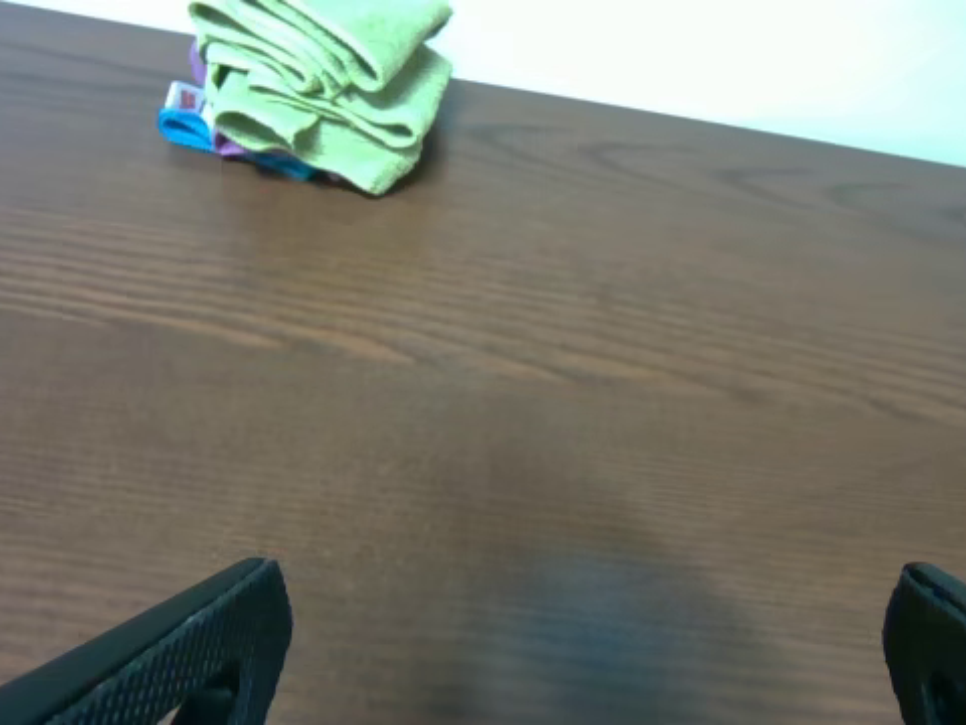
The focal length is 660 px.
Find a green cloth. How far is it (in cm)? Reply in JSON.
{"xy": [329, 77], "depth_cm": 36.2}
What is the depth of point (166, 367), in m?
0.287
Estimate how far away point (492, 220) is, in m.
0.418
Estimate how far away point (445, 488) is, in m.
0.269
